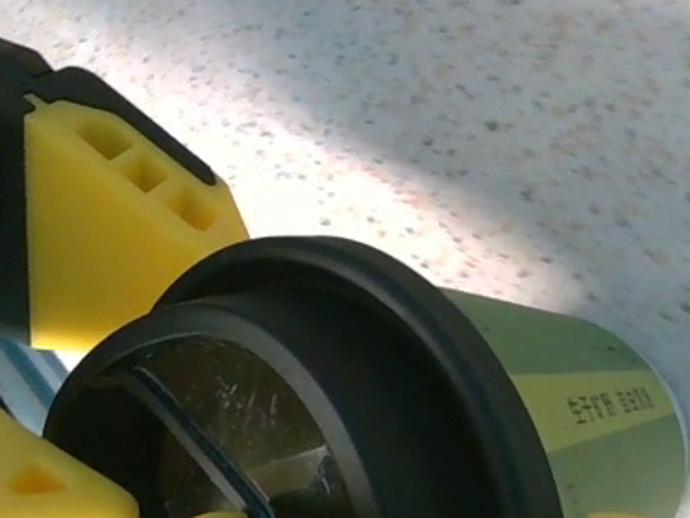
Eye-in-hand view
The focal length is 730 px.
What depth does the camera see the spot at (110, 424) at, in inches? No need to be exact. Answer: About 4 in
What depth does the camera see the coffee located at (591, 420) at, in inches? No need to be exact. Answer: About 5 in
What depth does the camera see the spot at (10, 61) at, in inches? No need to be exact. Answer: About 6 in
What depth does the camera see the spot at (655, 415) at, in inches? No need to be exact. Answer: About 6 in
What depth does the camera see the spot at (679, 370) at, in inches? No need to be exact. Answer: About 7 in
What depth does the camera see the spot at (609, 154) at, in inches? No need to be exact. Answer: About 7 in
